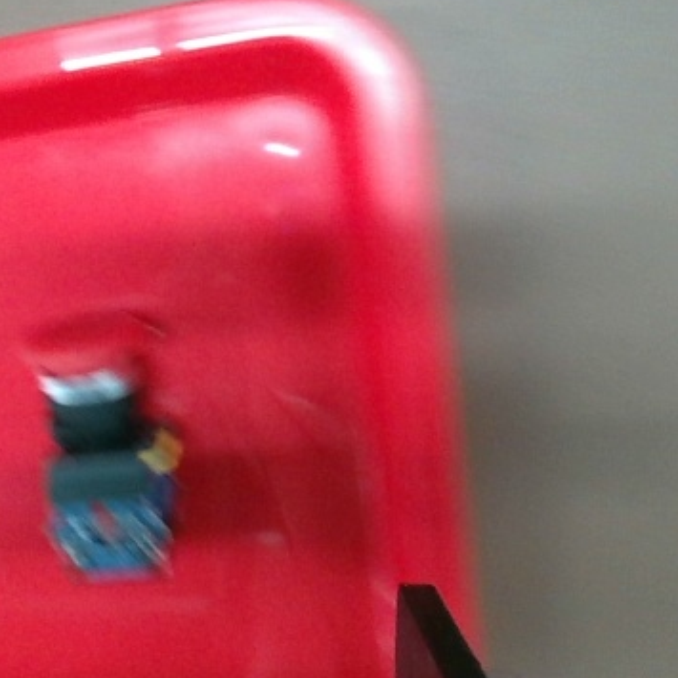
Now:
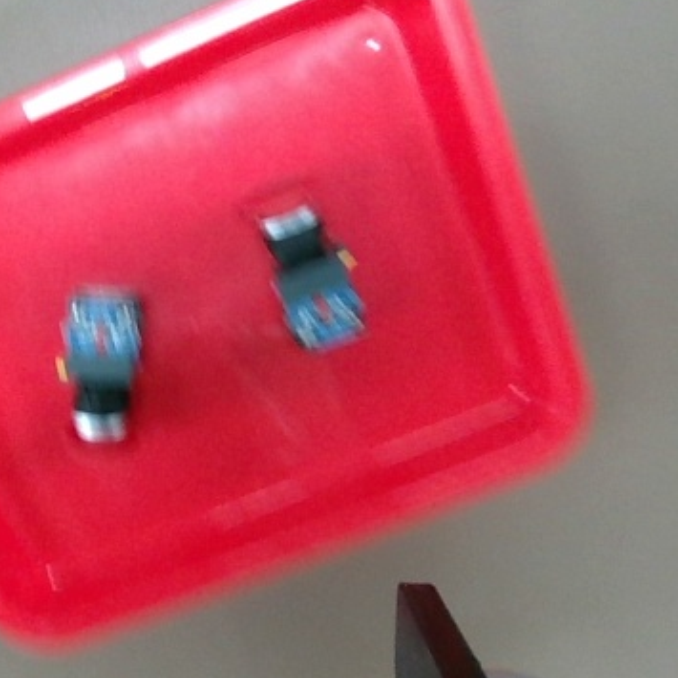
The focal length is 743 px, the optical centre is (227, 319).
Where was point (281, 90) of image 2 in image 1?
[133, 181]
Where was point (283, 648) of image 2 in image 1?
out of view
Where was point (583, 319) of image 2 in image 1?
[506, 627]
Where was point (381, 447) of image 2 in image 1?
out of view
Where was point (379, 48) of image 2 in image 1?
[293, 157]
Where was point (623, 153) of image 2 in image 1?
[625, 408]
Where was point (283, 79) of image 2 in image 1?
[139, 165]
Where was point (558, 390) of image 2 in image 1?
out of view
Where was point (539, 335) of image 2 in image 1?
hidden
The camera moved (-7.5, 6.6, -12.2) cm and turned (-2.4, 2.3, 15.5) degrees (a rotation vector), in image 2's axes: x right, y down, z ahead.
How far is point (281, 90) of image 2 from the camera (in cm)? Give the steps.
In image 1: (133, 181)
Lens distortion: small
Corrected for the turn = (133, 181) rotated by (2.4, -2.3, -15.5) degrees = (64, 183)
Shift in x = 64 - 281 = -217 px
Pixels from centre = 64 - 227 = -163 px
Depth = (focal length * move right - pixels from centre * move ahead) / shift = (743 * (-7.5) - (-163) * (-12.2)) / (-217) = (-5572.5 - 1988.6) / (-217) = -7561.1 / (-217) = 34.8 cm
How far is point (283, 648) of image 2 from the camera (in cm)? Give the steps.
In image 1: out of view, so can't triangulate
Depth by eye: about 42.9 cm
